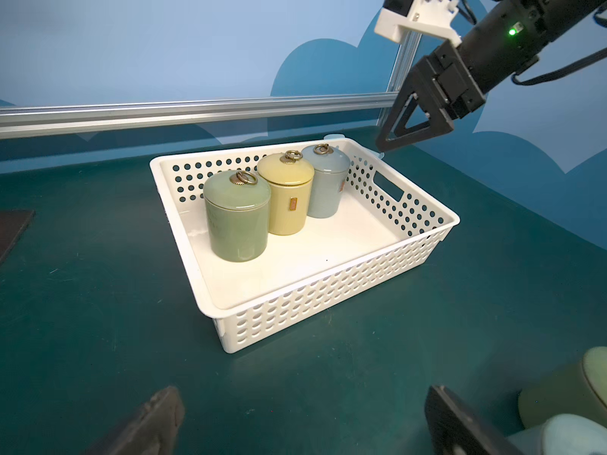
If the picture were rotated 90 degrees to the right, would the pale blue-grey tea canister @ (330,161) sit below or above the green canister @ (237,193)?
below

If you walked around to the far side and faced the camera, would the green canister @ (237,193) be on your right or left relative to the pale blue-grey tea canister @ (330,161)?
right

